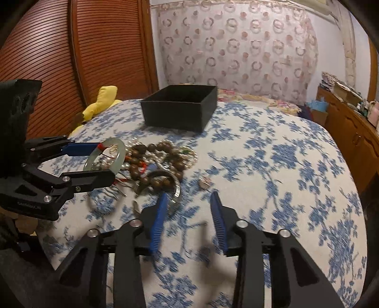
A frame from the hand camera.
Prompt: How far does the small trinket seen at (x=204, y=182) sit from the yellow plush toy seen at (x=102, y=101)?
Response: Straight line: 70.0 centimetres.

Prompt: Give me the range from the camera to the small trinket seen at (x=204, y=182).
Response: About 16.8 centimetres from the camera.

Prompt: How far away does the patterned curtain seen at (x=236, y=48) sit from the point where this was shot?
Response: 145.1 centimetres from the camera.

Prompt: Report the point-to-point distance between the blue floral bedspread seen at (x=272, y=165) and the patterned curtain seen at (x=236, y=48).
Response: About 204.2 centimetres.

